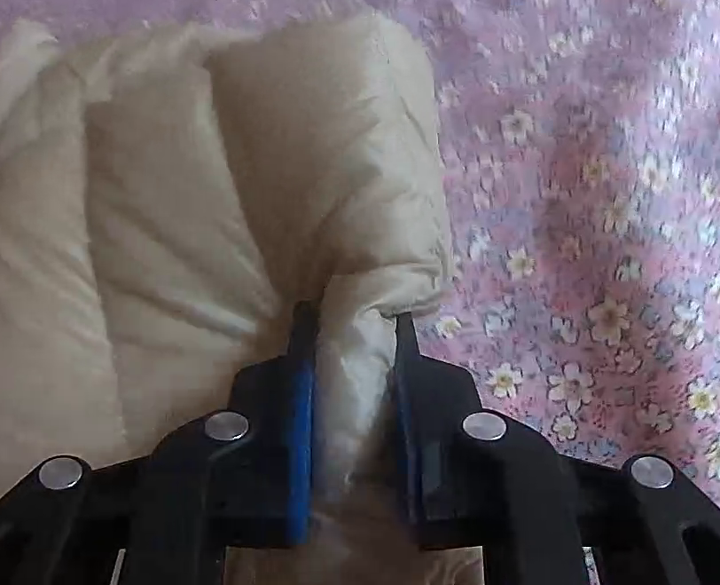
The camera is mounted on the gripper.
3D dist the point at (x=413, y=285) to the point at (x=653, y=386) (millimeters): 71
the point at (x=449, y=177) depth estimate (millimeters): 163
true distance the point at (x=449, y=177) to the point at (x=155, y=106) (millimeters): 89
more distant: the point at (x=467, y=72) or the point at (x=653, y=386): point at (x=467, y=72)
